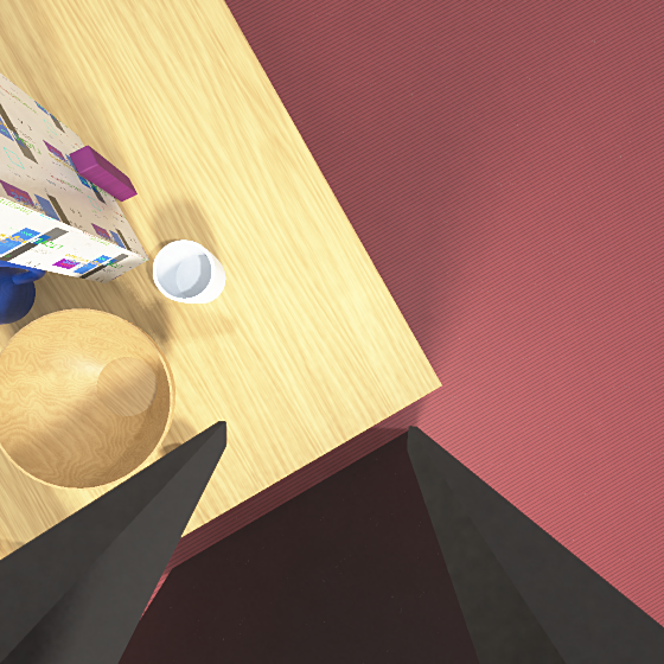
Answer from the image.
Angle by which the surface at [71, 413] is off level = 49°
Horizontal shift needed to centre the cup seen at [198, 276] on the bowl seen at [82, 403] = 13 centimetres
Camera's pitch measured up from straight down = 2°
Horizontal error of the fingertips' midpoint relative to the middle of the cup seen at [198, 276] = 15 centimetres
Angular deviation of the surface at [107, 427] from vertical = 43°
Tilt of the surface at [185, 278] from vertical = 90°
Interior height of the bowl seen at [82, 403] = 6 centimetres
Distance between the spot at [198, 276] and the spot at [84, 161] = 12 centimetres
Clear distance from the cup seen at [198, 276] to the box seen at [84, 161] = 7 centimetres
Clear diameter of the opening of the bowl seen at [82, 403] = 14 centimetres
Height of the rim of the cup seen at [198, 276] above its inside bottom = 4 centimetres
